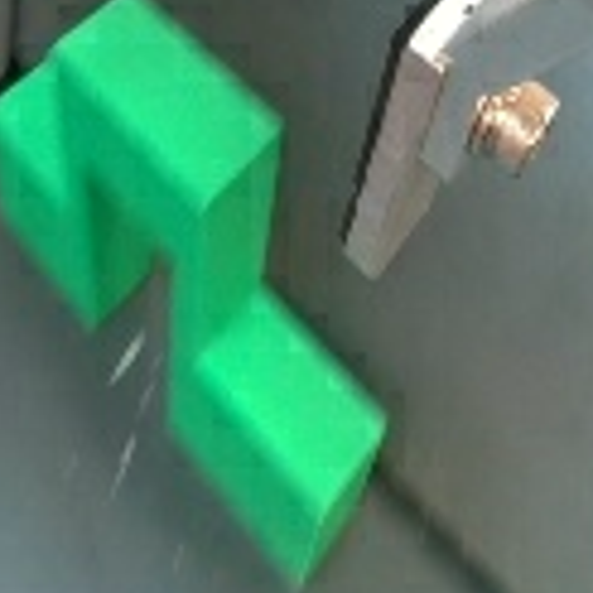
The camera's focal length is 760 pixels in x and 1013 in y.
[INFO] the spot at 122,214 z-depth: 25.8 cm
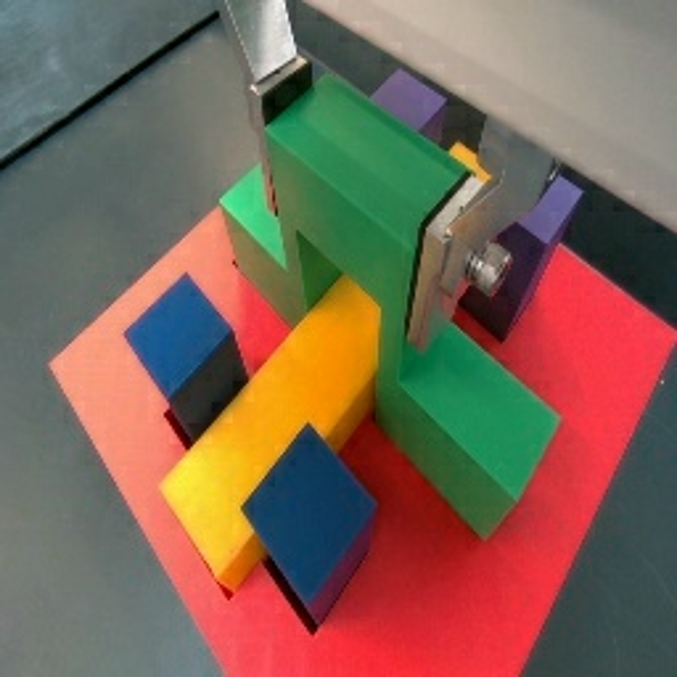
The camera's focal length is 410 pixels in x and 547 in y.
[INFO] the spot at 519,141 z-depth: 8.7 cm
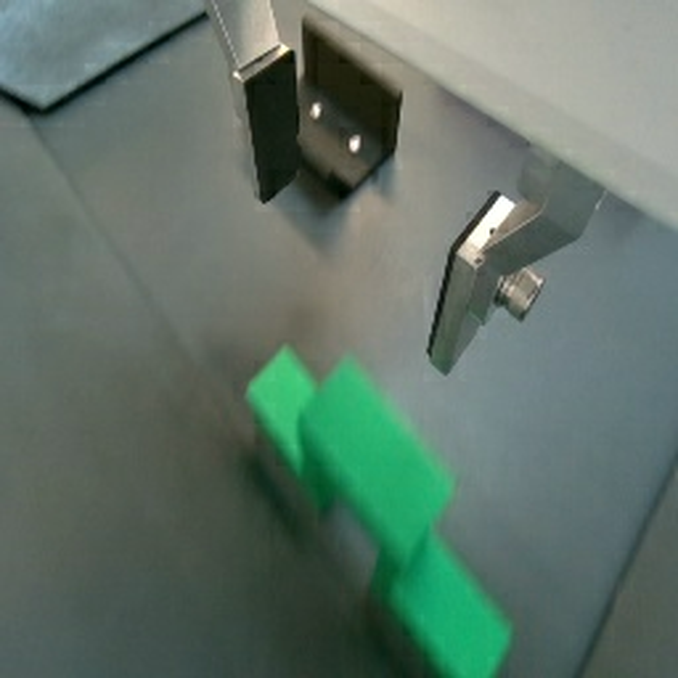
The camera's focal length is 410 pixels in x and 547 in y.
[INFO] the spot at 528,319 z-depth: 30.9 cm
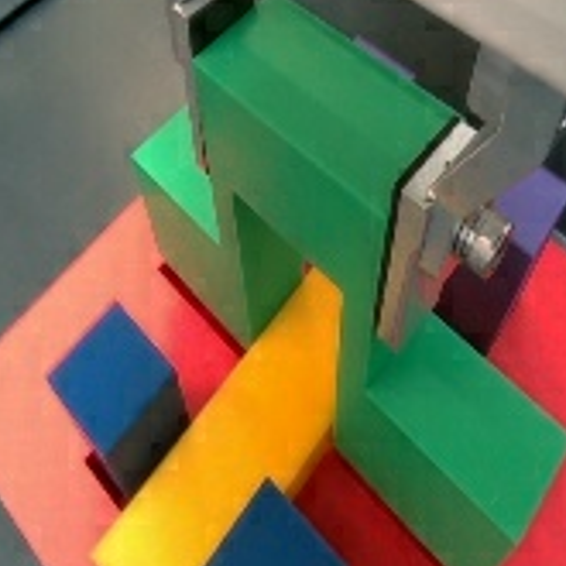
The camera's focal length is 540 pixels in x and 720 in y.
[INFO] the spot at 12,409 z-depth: 22.2 cm
